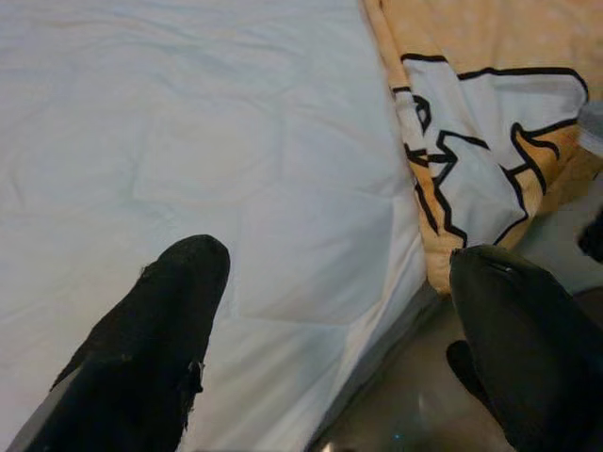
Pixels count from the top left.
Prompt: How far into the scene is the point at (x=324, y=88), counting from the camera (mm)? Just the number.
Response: 353

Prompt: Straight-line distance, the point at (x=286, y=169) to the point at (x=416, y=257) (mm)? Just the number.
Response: 127

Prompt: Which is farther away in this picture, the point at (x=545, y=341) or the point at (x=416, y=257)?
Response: point at (x=416, y=257)

